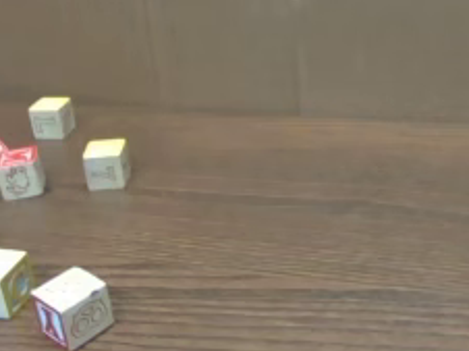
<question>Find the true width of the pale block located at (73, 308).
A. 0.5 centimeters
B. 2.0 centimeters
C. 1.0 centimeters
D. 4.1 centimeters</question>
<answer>D</answer>
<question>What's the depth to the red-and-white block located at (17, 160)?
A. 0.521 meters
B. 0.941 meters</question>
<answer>A</answer>
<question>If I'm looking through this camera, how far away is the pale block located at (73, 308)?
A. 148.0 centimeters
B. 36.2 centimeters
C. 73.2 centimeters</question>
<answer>B</answer>
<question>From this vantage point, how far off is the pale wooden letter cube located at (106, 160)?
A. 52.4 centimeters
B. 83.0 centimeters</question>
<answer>A</answer>
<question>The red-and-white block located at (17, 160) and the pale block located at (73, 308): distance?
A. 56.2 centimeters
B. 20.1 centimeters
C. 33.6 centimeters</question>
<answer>B</answer>
